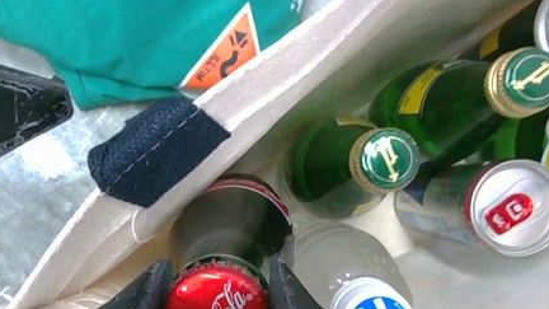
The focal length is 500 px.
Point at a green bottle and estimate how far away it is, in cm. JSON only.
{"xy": [359, 168], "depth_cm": 21.6}
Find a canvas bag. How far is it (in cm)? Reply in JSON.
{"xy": [331, 71], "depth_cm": 16.4}
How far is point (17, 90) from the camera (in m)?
0.131
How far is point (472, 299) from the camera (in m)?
0.297
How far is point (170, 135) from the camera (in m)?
0.145
